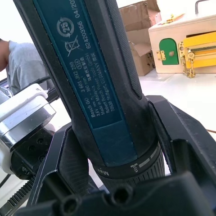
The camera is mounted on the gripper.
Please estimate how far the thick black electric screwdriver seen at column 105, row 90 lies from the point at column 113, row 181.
4.3cm

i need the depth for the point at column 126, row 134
7.0cm

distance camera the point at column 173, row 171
6.2cm

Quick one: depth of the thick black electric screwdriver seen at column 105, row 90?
6.2cm

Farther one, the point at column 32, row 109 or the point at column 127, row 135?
the point at column 32, row 109

